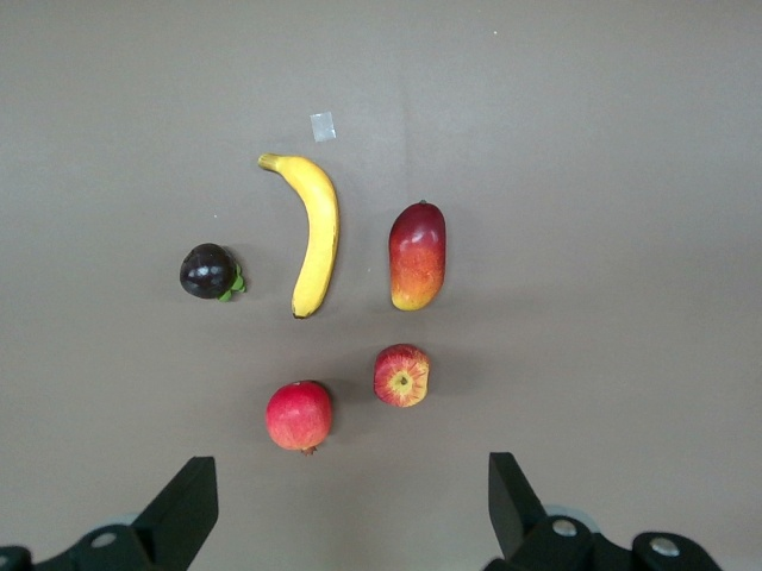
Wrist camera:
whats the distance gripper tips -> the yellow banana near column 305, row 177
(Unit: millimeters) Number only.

393

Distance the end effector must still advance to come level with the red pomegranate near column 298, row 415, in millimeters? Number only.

341

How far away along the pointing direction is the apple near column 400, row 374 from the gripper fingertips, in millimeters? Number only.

348

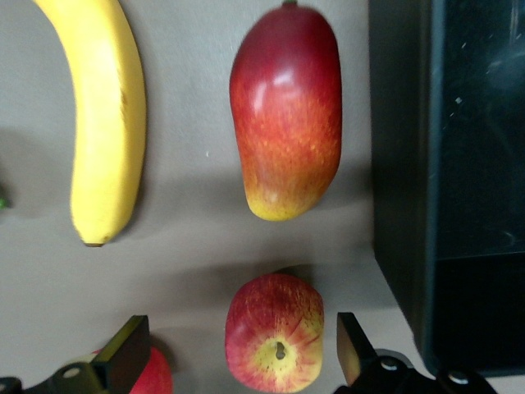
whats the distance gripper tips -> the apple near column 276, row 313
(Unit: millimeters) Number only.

33

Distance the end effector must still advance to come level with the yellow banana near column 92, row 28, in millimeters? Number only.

18

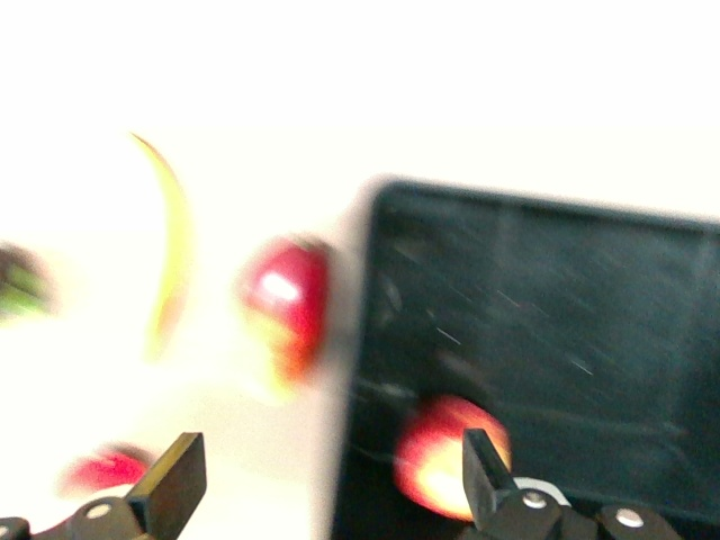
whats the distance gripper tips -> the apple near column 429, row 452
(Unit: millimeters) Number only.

141

